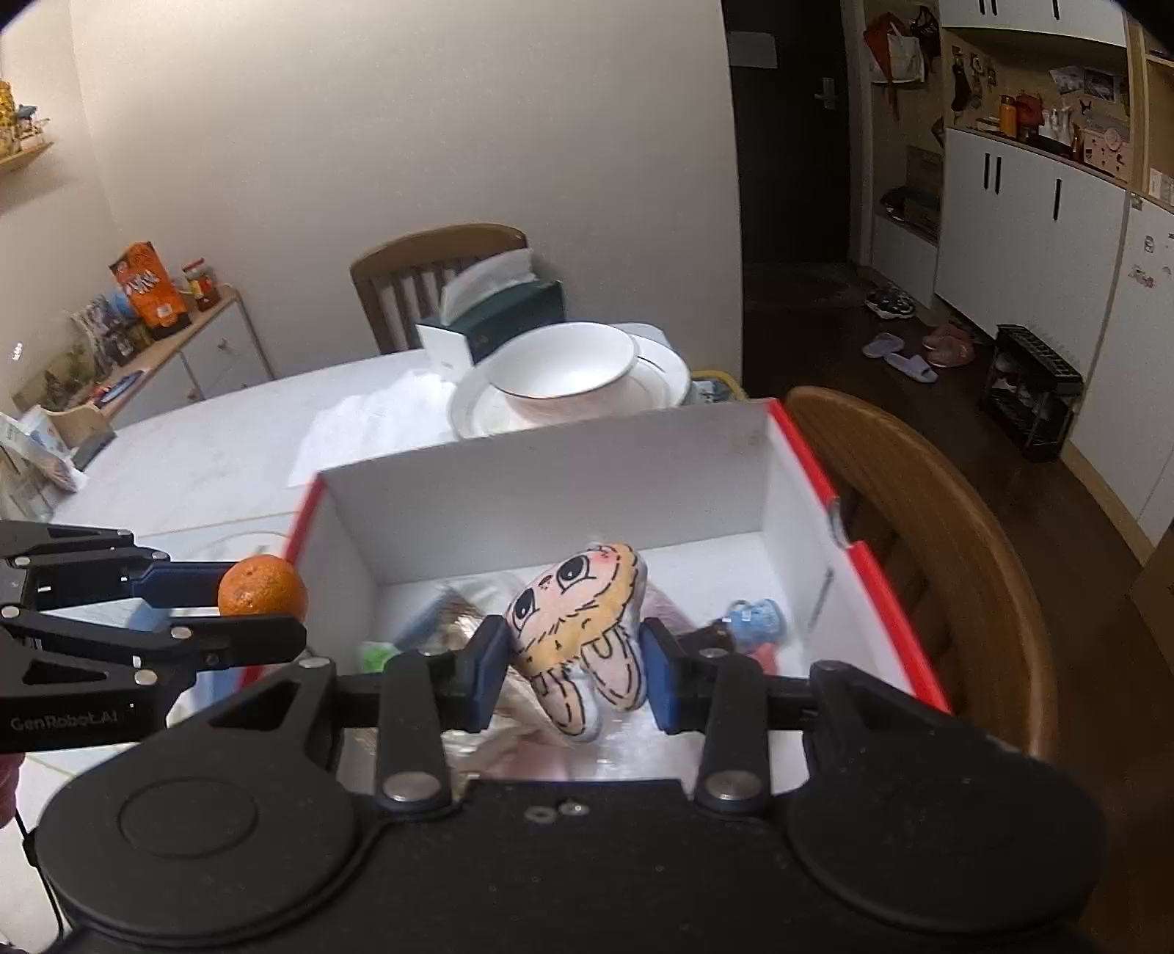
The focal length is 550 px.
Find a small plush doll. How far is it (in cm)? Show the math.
Location: (577, 621)
Endpoints: (576, 554), (576, 740)
Apparent size = 740 - 554 = 186 px
Real size: about 4.9 cm
Depth = focal length * real size / apparent size = 550 * 4.9 / 186 = 14.5 cm
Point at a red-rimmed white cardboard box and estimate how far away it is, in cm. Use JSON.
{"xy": [723, 498], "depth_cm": 34.2}
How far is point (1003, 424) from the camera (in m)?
1.496
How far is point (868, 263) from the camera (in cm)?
249.2
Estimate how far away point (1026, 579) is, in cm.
25.5
